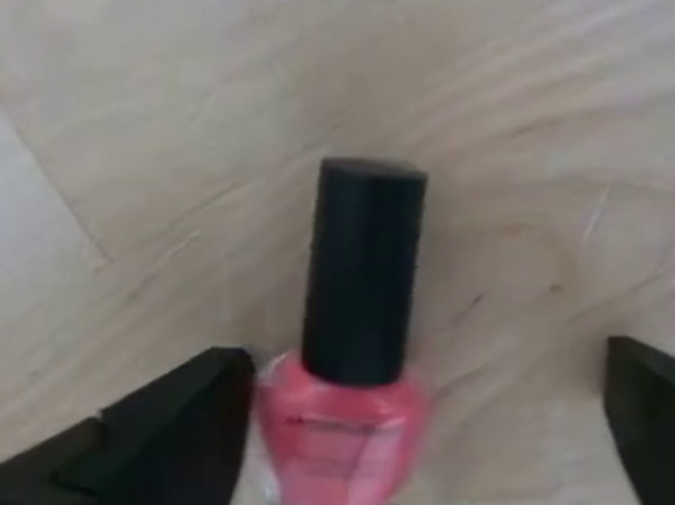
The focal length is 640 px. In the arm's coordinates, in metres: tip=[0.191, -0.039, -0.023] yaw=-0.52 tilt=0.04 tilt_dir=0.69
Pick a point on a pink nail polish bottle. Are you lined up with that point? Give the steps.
Pink nail polish bottle: pixel (343, 448)
Where the gripper would land: (424, 359)
Offset right in the image ≈ -0.013 m
Offset up in the image ≈ -0.002 m
Image right, in the arm's axes = (cos(yaw), sin(yaw)) = (cos(-0.52), sin(-0.52)) = (0.868, -0.497)
Image up, in the arm's axes = (-sin(yaw), cos(yaw)) = (0.497, 0.868)
Move = offset right · image right + offset up · image up = -0.013 · (0.868, -0.497) + (-0.002) · (0.497, 0.868) = (-0.012, 0.005) m
Goal = tip + move = (0.191, -0.039) + (-0.012, 0.005) = (0.179, -0.034) m
Distance to move = √((-0.012)² + 0.005²) = 0.013 m
Lined up (within 0.02 m)? 0.013 < 0.02, so yes
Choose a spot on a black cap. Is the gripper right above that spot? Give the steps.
Black cap: pixel (365, 272)
Where the gripper would land: (424, 359)
Offset right in the image ≈ -0.010 m
Offset up in the image ≈ 0.023 m
Image right, in the arm's axes = (cos(yaw), sin(yaw)) = (cos(-0.52), sin(-0.52)) = (0.868, -0.497)
Image up, in the arm's axes = (-sin(yaw), cos(yaw)) = (0.497, 0.868)
Move = offset right · image right + offset up · image up = -0.010 · (0.868, -0.497) + 0.023 · (0.497, 0.868) = (0.003, 0.025) m
Goal = tip + move = (0.191, -0.039) + (0.003, 0.025) = (0.194, -0.014) m
Distance to move = √(0.003² + 0.025²) = 0.025 m
Lined up (within 0.02 m)? 0.025 ≥ 0.02, so no
